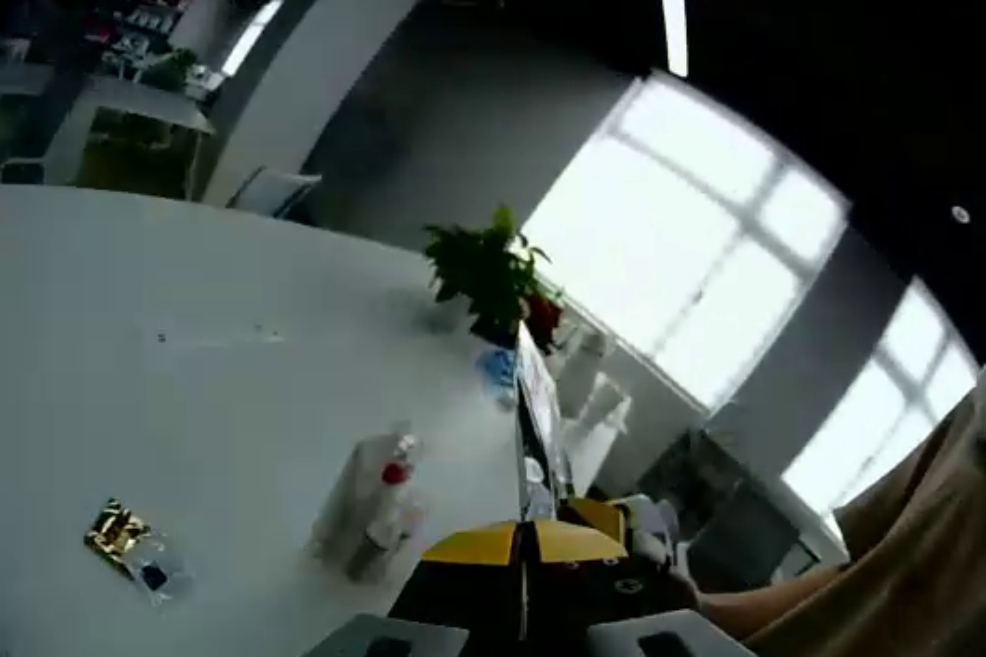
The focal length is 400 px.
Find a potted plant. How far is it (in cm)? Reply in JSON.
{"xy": [484, 267], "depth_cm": 108.8}
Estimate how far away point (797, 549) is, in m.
1.82
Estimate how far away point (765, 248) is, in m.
2.00
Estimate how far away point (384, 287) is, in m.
1.11
